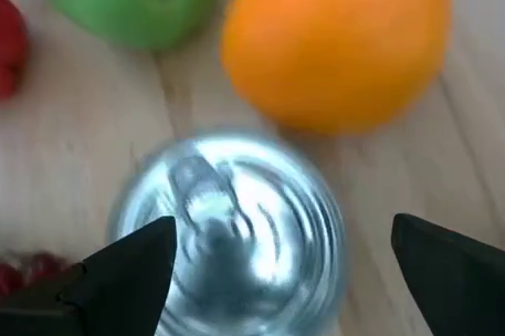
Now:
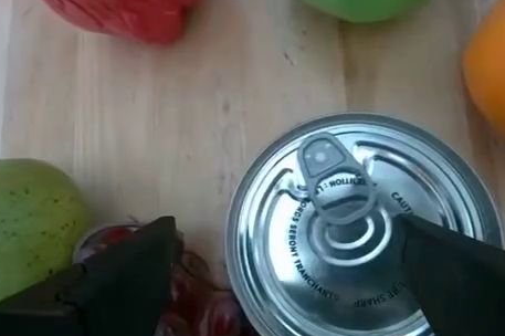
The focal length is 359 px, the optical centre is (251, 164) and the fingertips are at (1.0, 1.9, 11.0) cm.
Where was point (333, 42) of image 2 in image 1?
[150, 68]
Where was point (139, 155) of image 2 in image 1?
[0, 208]
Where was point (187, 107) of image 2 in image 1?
[35, 155]
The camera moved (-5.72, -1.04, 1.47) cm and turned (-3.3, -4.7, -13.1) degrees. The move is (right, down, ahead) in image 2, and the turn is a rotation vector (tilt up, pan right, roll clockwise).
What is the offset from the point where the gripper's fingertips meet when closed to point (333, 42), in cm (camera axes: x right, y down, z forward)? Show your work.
In image 1: (150, 68)
Lens distortion: small
Without the rotation = (150, 68) rotated by (3.3, 4.7, 13.1) degrees = (206, 30)
Parallax in x = 206 - 333 = -127 px
Pixels from centre = 206 - 251 = -45 px
Depth = (focal length * move right - pixels from centre * move ahead) / parallax = (359 * (-5.72) - (-45) * 1.47) / (-127) = (-2053.48 - (-66.15)) / (-127) = -1987.33 / (-127) = 15.6 cm
Right of the camera = (x - centre x) * depth / focal length = (333 - 251) * 15.6 / 359 = 3.6 cm
Down from the camera = (y - centre y) * depth / focal length = (42 - 164) * 15.6 / 359 = -5.3 cm
From the fingertips = (right, down, depth) - fingertips = (3.6, -5.3, 15.6) - (1.0, 1.9, 11.0) = (2.6, -7.2, 4.6) cm
Between the fingers? no
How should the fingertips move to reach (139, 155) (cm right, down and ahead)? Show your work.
In image 1: (0, 208)
Lens distortion: small
Without the rotation = (0, 208) rotated by (3.3, 4.7, 13.1) degrees = (41, 134)
Parallax in x = 41 - 139 = -98 px
Pixels from centre = 41 - 251 = -210 px
Depth = (focal length * move right - pixels from centre * move ahead) / parallax = (359 * (-5.72) - (-210) * 1.47) / (-98) = (-2053.48 - (-308.7)) / (-98) = -1744.78 / (-98) = 17.8 cm
Right of the camera = (x - centre x) * depth / focal length = (139 - 251) * 17.8 / 359 = -5.6 cm
Down from the camera = (y - centre y) * depth / focal length = (155 - 164) * 17.8 / 359 = -0.4 cm
From the fingertips = (right, down, depth) - fingertips = (-5.6, -0.4, 17.8) - (1.0, 1.9, 11.0) = (-6.6, -2.3, 6.8) cm
Between the fingers? no
